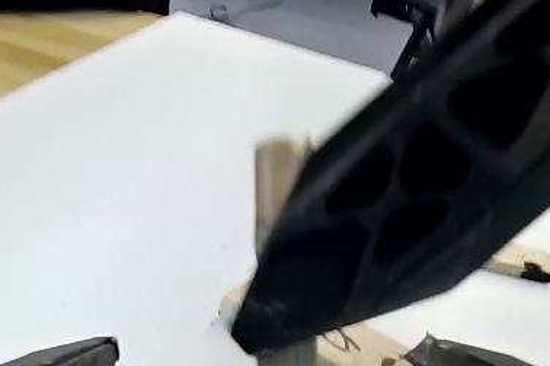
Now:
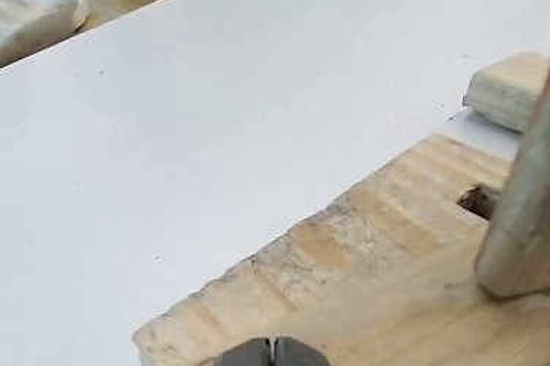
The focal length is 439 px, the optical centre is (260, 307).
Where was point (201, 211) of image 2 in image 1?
out of view
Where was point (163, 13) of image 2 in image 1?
out of view
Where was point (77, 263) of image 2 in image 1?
out of view
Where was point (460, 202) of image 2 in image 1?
out of view
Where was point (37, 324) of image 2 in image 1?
out of view
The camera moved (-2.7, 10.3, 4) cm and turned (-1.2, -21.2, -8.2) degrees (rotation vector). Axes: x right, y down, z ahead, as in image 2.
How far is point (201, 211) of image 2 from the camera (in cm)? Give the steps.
Match in image 1: out of view, so can't triangulate
Estimated depth: about 20.6 cm
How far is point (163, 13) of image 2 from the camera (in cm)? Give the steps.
Match in image 1: out of view, so can't triangulate
Estimated depth: about 37.0 cm
